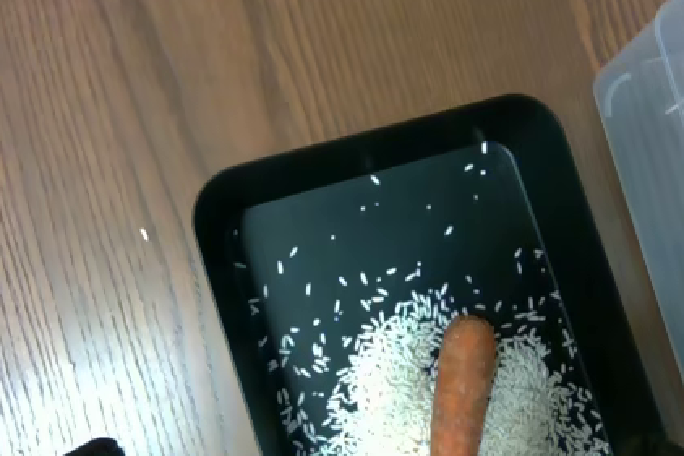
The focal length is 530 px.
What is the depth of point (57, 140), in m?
0.271
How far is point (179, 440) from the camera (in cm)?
26.5
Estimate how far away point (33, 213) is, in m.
0.266
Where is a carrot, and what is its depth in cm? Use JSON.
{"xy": [469, 344], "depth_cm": 25.9}
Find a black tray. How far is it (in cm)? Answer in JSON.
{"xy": [299, 198], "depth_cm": 28.1}
